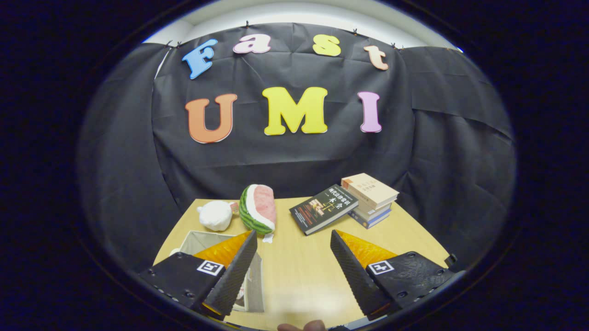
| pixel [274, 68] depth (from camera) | 62.2 cm. |
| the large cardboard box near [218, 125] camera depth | Large cardboard box not found. |
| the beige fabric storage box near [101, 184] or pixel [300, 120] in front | No beige fabric storage box in view. |
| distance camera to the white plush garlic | 48.2 cm. |
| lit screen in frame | False. |
